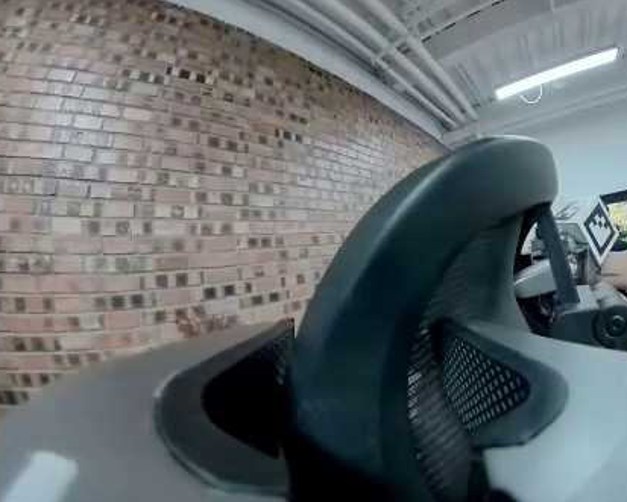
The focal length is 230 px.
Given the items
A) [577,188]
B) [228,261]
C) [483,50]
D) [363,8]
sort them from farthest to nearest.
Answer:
[577,188] → [483,50] → [363,8] → [228,261]

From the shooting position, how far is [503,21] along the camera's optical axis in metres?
0.842

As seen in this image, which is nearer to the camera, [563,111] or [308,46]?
[308,46]

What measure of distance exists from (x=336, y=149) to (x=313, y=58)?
66.0 cm

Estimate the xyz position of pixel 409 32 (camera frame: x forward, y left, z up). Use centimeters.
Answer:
(100.9, -55.4, 144.5)

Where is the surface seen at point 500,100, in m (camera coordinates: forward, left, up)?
(1.840, -2.251, 1.856)

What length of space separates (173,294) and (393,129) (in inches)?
75.27

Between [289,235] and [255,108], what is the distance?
644 mm

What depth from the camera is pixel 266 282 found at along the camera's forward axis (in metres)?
1.018

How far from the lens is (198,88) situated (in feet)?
2.742

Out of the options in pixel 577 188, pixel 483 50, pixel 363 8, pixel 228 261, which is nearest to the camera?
pixel 228 261

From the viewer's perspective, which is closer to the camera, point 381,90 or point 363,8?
point 363,8

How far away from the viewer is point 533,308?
181mm

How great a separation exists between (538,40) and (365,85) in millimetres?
1980

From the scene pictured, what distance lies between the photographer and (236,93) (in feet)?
3.076

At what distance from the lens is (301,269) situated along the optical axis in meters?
1.125

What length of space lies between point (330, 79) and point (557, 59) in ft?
8.987

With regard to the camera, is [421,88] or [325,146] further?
[421,88]

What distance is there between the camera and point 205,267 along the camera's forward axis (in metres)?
0.879

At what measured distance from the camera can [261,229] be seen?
101.6cm

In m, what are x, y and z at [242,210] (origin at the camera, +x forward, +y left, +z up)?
(0.969, 0.304, 0.166)

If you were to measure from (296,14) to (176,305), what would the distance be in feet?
5.764

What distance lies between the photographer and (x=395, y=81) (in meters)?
1.650
